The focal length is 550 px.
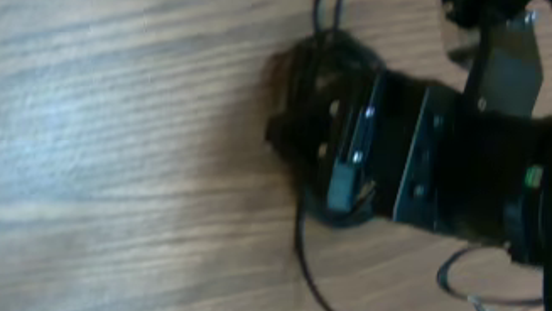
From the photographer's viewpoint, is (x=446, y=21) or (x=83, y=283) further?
(x=83, y=283)

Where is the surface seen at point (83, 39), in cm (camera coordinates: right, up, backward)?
(-12.1, 7.3, -33.4)

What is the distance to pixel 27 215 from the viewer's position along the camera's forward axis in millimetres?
313

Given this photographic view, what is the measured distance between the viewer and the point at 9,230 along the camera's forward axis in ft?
1.009

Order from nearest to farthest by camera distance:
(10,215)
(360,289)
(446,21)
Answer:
(446,21) → (10,215) → (360,289)

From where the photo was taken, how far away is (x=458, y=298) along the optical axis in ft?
1.626

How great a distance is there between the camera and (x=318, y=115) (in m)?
0.294

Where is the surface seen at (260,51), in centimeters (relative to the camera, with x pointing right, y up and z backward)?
(-1.2, 7.4, -40.0)

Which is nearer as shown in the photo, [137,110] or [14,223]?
[14,223]

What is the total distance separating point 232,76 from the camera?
387 mm

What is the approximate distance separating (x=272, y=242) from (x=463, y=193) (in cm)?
17.7

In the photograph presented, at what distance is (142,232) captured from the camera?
35.1 cm

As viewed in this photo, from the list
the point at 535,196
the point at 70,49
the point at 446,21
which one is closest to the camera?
the point at 535,196

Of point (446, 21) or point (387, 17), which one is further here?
point (387, 17)

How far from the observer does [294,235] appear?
41.1 centimetres

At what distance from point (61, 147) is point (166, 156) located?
0.069 metres

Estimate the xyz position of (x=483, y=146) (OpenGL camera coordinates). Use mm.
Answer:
(88, 4, -251)

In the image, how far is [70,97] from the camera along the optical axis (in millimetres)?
329

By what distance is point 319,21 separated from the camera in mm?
427

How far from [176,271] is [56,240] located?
0.083 m

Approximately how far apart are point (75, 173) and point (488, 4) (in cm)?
24.4

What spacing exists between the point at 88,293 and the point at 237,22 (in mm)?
210

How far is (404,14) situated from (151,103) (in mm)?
232
